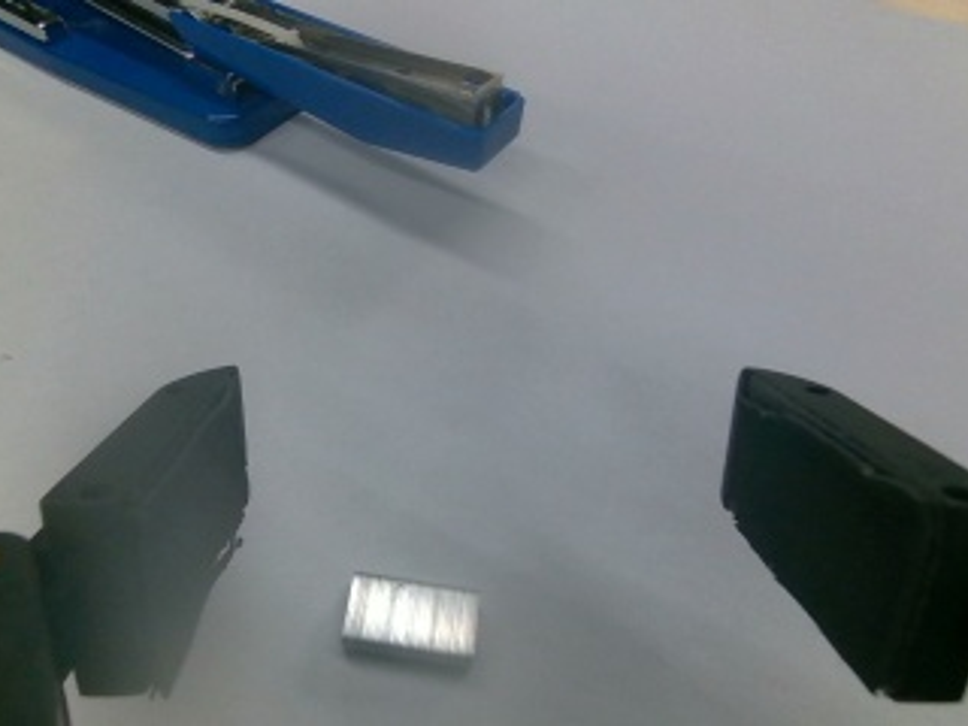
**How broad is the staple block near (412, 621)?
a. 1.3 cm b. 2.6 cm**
a. 1.3 cm

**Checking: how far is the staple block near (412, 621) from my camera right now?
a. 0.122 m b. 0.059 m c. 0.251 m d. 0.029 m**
a. 0.122 m

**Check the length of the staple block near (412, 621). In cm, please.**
2.4 cm

